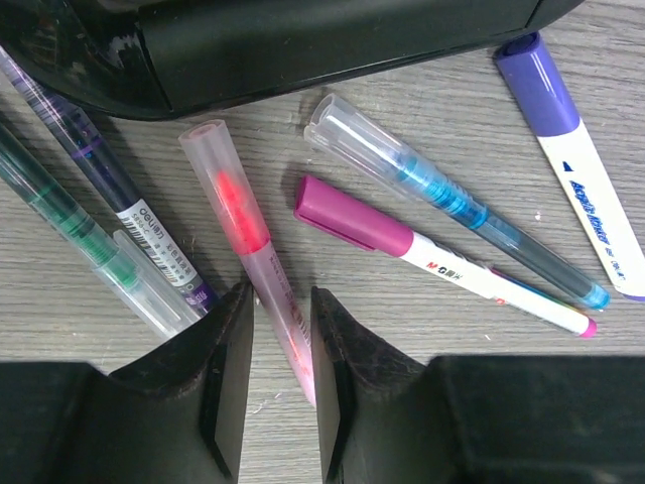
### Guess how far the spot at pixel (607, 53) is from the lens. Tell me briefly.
Approximately 136 millimeters.

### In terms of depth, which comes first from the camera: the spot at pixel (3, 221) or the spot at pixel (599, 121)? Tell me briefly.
The spot at pixel (3, 221), it seems.

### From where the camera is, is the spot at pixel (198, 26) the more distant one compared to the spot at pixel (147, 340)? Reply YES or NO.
NO

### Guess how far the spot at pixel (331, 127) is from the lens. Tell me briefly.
The depth is 118 millimeters.

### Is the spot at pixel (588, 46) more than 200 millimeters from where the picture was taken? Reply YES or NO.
NO

